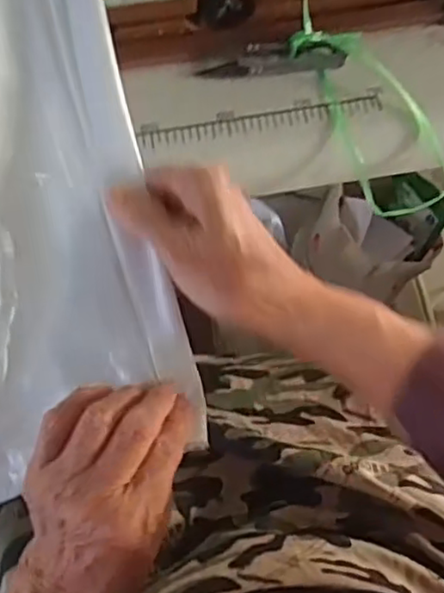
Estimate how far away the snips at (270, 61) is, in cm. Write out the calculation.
Opposite edges: (196, 69), (344, 55)
True span ≈ 10.1 cm
Apparent span = √((344 − 196)² + (69 − 55)²) = 149 px
Focal length ≈ 660 px
Depth = focal length × true span ÷ apparent span = 660 × 10.1 ÷ 149 = 44.7 cm
